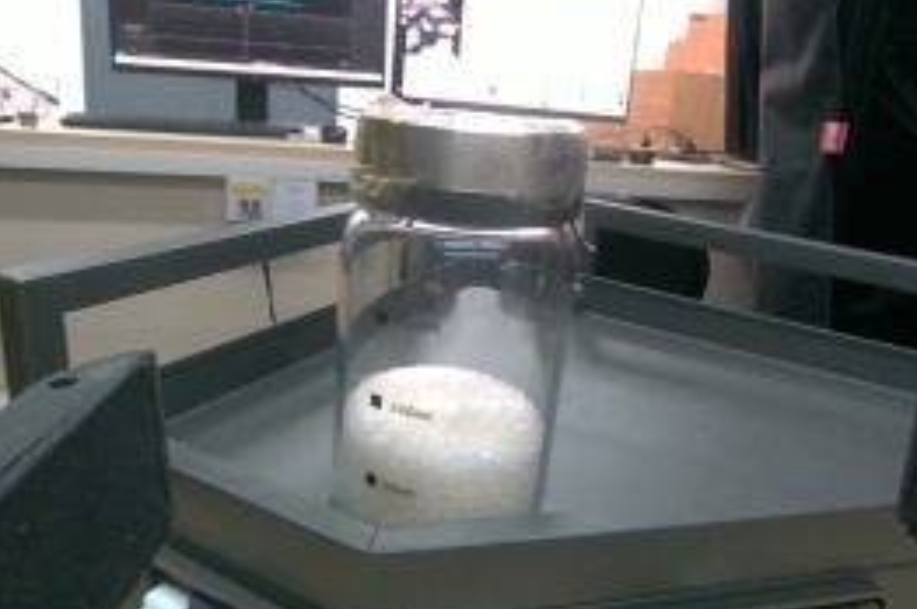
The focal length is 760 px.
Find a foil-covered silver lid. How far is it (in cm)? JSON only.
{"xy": [456, 166], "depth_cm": 17.1}
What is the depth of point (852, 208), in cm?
147.4
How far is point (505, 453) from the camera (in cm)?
19.5
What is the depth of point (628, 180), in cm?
172.2
